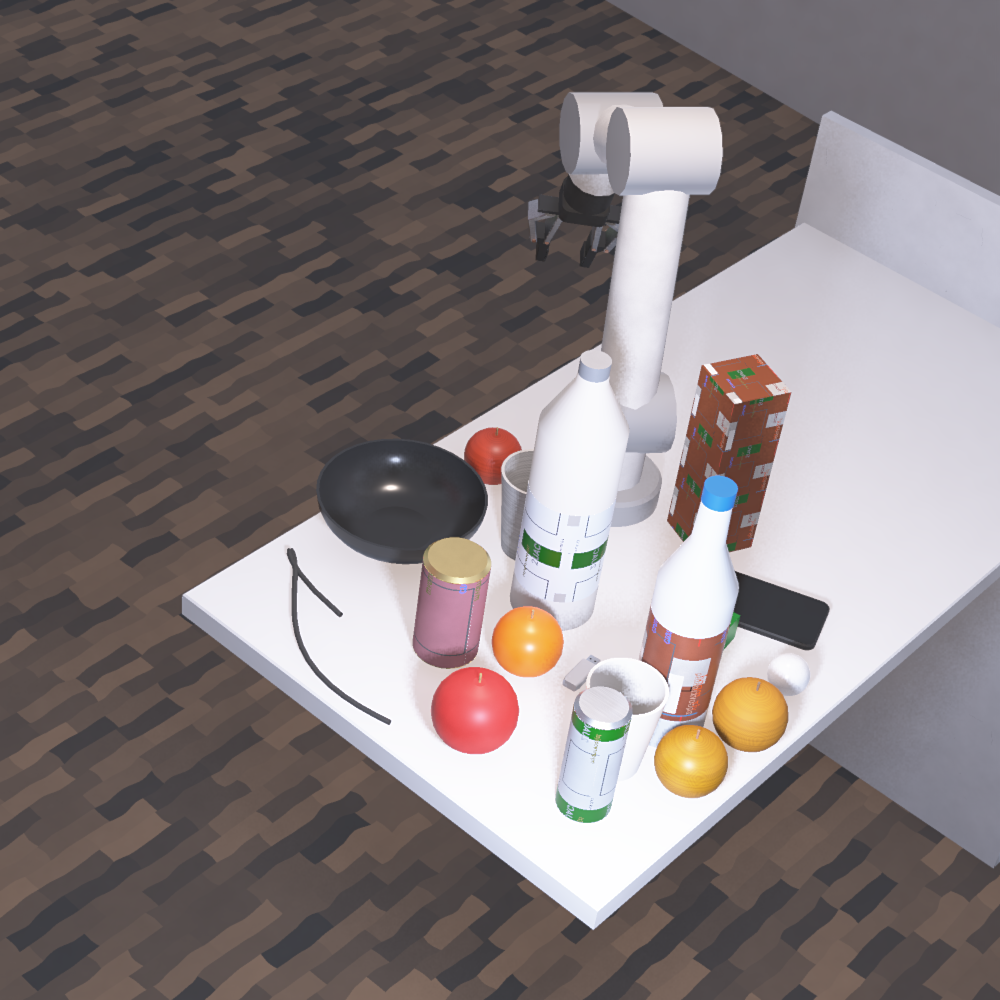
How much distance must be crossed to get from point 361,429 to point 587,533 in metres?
1.662

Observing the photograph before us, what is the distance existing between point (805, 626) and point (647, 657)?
26.5 centimetres

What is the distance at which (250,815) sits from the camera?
3.012 metres

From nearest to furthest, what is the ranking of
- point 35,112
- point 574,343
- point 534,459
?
point 534,459
point 574,343
point 35,112

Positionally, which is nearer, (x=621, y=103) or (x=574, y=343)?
(x=621, y=103)

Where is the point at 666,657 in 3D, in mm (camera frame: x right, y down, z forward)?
(155, 146, 1983)

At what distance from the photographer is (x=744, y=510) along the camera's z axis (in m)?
2.254

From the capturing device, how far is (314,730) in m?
3.151

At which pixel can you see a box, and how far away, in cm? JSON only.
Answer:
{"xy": [731, 443], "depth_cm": 217.5}

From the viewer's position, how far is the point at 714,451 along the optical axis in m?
2.193

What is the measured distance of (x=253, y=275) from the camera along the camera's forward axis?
4.022 metres

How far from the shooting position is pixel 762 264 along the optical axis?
273.2 centimetres

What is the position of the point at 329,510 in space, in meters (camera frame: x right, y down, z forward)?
(-0.178, 0.011, 2.228)

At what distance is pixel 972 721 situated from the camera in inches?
118.27

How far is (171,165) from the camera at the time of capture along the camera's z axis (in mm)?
4280

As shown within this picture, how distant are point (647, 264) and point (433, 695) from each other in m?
0.483

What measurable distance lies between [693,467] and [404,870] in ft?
3.192

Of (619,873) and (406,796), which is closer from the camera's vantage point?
(619,873)
